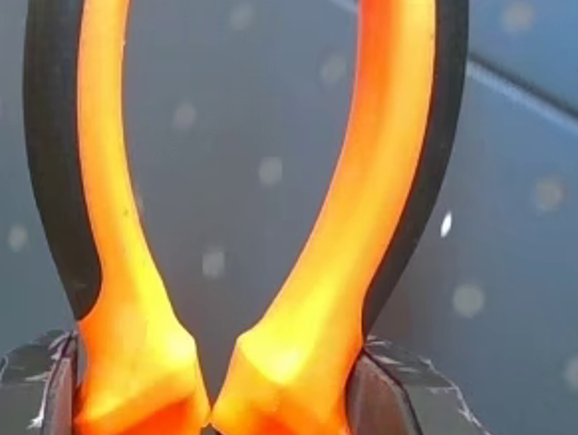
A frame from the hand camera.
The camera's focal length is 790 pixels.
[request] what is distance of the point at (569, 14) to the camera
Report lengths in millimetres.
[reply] 162 mm
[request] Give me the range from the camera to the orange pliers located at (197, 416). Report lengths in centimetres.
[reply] 12 cm
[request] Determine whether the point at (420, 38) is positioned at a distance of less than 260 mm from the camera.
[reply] yes
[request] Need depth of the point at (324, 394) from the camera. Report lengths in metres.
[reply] 0.13 m
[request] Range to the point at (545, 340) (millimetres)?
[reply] 160 mm
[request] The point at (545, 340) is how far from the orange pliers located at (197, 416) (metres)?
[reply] 0.07 m
